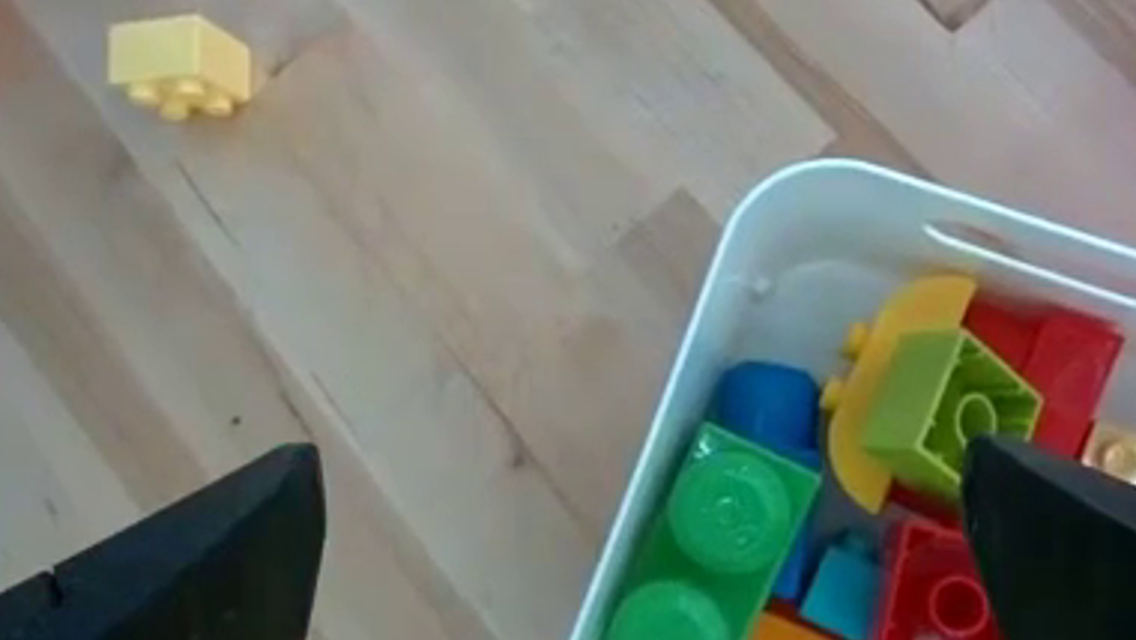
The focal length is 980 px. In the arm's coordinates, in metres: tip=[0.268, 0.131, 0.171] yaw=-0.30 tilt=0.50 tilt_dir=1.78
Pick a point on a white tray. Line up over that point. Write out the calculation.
White tray: at (823, 234)
Going straight down, the gripper lands at: (763, 449)
Gap right in the picture ≈ 0.014 m
Gap up in the picture ≈ 0.056 m
Picture right, in the arm's axes = (cos(yaw), sin(yaw)) = (cos(-0.30), sin(-0.30)) = (0.955, -0.296)
Picture up, in the arm's axes = (-sin(yaw), cos(yaw)) = (0.296, 0.955)
Move = gap right × picture right + gap up × picture up = 0.014 × (0.955, -0.296) + 0.056 × (0.296, 0.955) = (0.030, 0.049) m
New position = tip + move = (0.268, 0.131) + (0.030, 0.049) = (0.298, 0.180) m
Length of the move = √(0.030² + 0.049²) = 0.057 m
Already lined up (within 0.02 m)? 0.057 ≥ 0.02, so no
